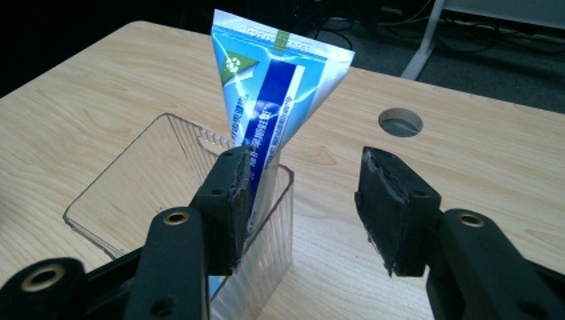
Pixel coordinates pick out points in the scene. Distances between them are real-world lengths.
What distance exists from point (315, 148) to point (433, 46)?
4.979ft

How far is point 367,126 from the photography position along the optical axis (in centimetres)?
33.7

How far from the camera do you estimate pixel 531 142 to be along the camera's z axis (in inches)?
11.91

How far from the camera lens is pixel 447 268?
0.067 m

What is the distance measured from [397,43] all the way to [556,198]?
153.6cm

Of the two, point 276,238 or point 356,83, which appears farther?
point 356,83

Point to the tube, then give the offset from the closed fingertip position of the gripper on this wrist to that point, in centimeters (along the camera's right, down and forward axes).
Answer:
[272, 100], offset (-1.3, -3.0, 0.5)

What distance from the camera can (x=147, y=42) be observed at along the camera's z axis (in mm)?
510

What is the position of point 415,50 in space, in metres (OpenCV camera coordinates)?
(0.706, -0.582, 1.528)

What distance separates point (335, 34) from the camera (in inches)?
67.00

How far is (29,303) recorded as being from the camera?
4.8 centimetres

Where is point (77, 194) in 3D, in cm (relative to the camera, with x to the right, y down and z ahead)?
(-21.9, 3.7, 30.9)

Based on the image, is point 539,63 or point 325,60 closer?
point 325,60

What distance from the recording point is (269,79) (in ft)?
0.384

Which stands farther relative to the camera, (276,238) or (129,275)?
(276,238)

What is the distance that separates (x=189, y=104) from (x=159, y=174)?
0.200 meters

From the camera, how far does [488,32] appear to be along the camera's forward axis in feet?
5.261

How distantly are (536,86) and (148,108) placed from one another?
1640 mm
